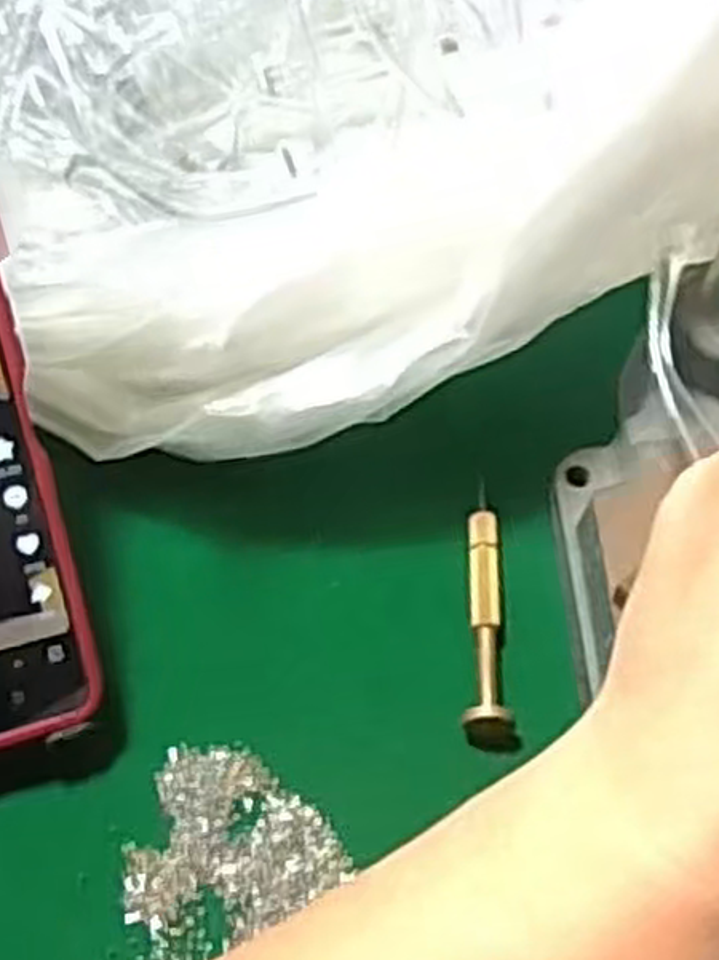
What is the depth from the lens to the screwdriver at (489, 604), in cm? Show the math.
Edges: (482, 486), (506, 753)
True size across the line of sight ≈ 8.3 cm
Apparent size = √((506 − 482)² + (753 − 486)²) = 268 px
Focal length ≈ 1210 px
Depth = focal length × true size ÷ apparent size = 1210 × 8.3 ÷ 268 = 37.5 cm
